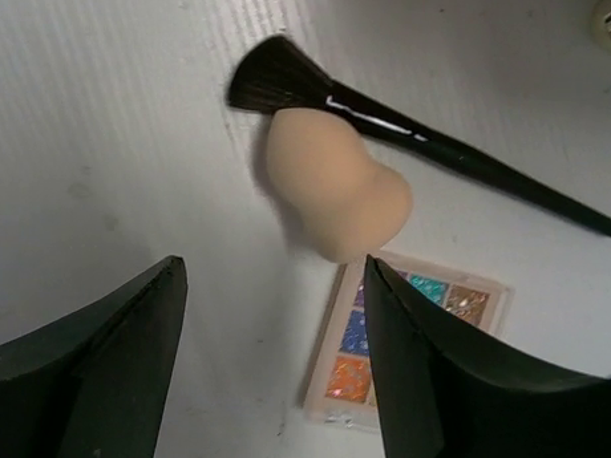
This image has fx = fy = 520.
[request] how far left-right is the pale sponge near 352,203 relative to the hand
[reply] Measured left/right from the fingertips, the pale sponge near 352,203 sits 2.5 centimeters to the right.
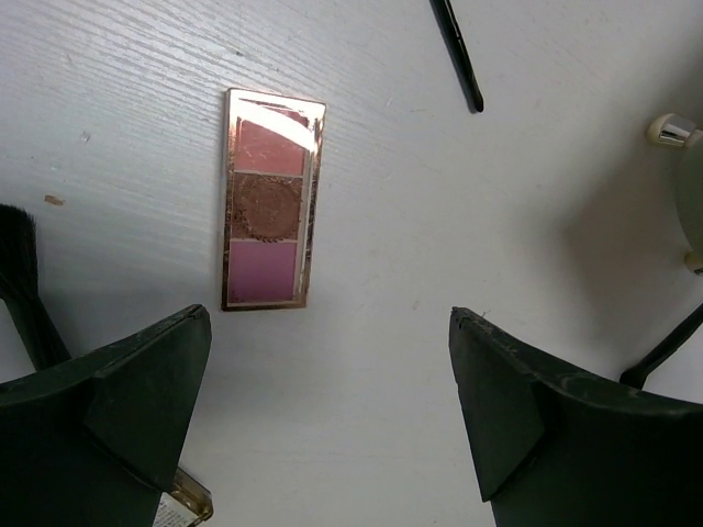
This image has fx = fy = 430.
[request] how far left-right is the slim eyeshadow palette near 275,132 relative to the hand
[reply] Measured left/right from the fingertips, the slim eyeshadow palette near 275,132 sits 2.8 centimeters to the left.
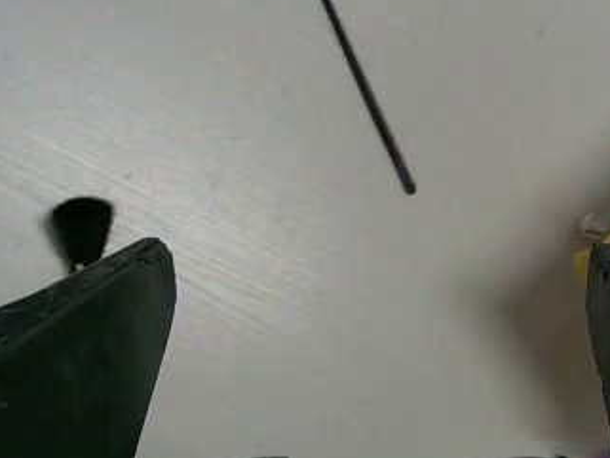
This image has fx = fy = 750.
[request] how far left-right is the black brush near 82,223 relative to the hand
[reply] Measured left/right from the fingertips, the black brush near 82,223 sits 19.0 centimeters to the left.
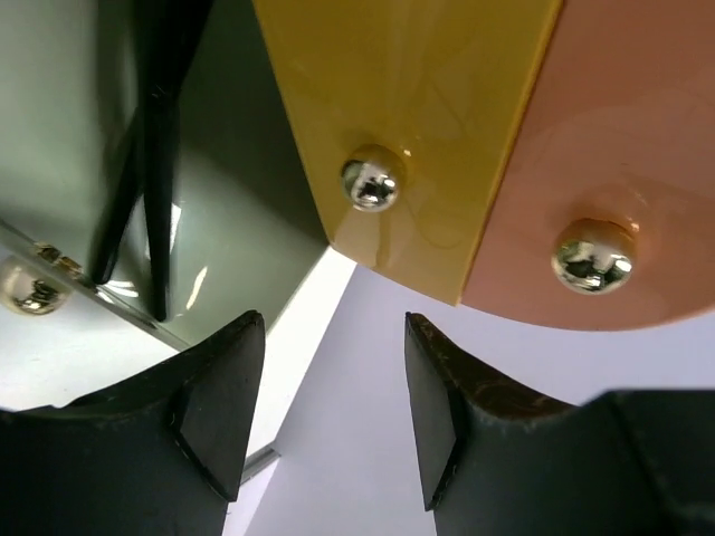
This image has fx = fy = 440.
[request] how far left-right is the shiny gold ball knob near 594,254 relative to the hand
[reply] Measured left/right from the fingertips, the shiny gold ball knob near 594,254 sits 7.7 centimeters to the right.
